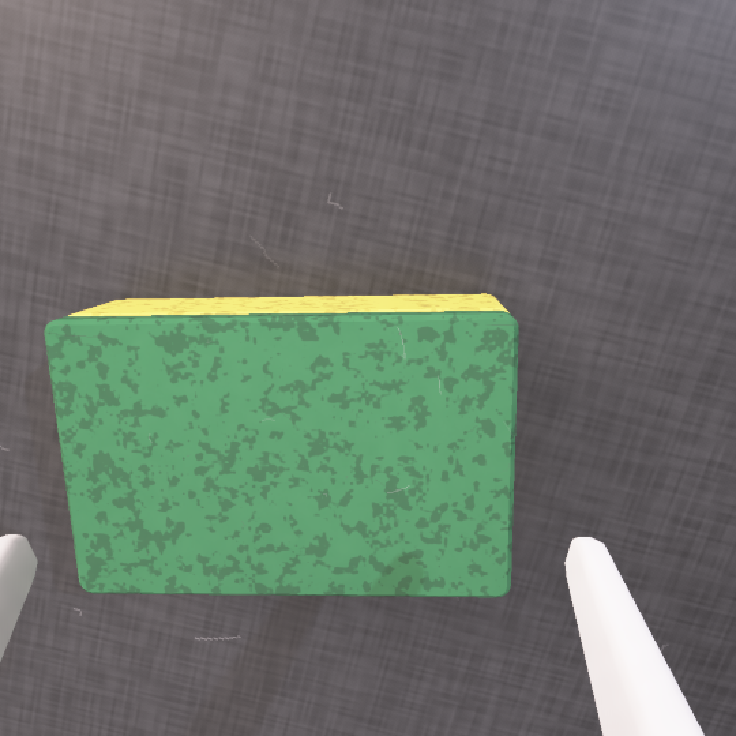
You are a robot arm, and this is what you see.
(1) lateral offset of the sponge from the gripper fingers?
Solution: Left by 0.6 cm.
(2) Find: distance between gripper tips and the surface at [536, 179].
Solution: 9.8 cm.
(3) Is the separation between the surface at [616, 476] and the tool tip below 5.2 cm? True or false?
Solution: False.
